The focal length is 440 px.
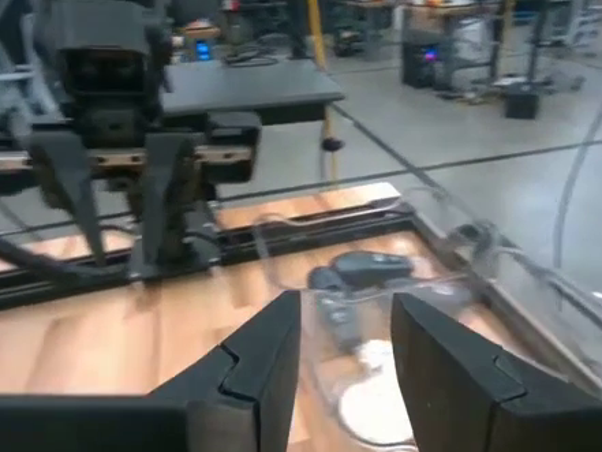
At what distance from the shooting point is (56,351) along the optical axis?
0.519m

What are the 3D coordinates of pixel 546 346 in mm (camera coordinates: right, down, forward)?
(253, 124, 443)

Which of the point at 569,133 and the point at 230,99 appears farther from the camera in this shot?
the point at 569,133

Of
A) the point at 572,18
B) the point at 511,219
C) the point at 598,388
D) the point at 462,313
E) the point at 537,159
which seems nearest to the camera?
the point at 598,388

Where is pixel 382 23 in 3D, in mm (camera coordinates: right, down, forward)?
(1138, -2799, 6110)

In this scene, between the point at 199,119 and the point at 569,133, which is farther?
the point at 569,133

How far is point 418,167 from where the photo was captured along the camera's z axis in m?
3.170

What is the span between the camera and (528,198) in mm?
2640

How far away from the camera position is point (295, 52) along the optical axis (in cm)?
132.2

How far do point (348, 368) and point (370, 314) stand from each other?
6.2 cm

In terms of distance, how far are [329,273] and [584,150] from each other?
3391mm

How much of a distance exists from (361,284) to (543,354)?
21.2cm

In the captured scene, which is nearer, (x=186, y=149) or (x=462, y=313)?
(x=186, y=149)

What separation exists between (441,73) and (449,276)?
492.4 centimetres

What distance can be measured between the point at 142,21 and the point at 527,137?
3856 mm

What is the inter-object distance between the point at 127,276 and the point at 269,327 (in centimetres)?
57.4

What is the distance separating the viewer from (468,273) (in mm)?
523

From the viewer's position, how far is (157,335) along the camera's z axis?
532 mm

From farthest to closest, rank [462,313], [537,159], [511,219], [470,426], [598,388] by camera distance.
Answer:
[537,159]
[511,219]
[462,313]
[598,388]
[470,426]

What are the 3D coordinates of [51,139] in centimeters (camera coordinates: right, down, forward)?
(-14.1, -4.8, 25.2)

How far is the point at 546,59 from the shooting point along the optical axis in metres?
5.232

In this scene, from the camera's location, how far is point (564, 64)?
5.268 meters

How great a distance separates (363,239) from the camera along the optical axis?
688mm
